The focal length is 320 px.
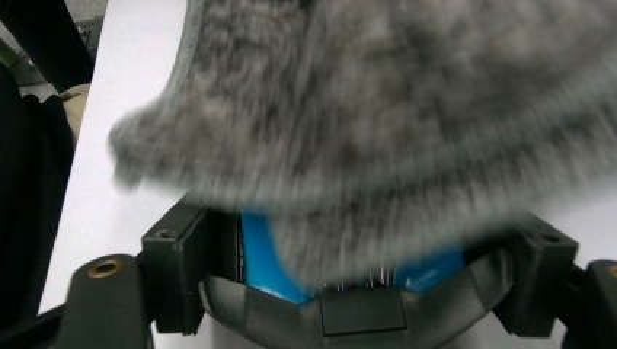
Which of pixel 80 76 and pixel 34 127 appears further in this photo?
pixel 80 76

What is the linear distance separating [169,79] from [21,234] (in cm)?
13.0

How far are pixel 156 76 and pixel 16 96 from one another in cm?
15.8

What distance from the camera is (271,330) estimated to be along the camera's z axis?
6.1 centimetres

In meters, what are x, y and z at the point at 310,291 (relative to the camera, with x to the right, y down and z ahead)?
(0.001, 0.025, 0.066)

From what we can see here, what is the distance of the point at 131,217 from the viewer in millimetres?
111

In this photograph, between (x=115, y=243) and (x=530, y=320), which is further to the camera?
(x=115, y=243)

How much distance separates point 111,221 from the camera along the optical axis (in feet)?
0.362

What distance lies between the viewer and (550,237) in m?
0.064

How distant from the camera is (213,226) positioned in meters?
0.075

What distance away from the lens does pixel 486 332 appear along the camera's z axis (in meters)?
0.089

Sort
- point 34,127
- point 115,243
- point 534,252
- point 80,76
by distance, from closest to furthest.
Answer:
1. point 534,252
2. point 115,243
3. point 34,127
4. point 80,76

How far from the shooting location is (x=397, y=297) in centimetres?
6.3

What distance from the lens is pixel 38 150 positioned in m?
0.210

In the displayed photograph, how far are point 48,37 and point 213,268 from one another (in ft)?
1.437

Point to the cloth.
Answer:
(393,115)

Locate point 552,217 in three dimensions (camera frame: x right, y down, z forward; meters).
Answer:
(0.081, 0.014, 0.104)
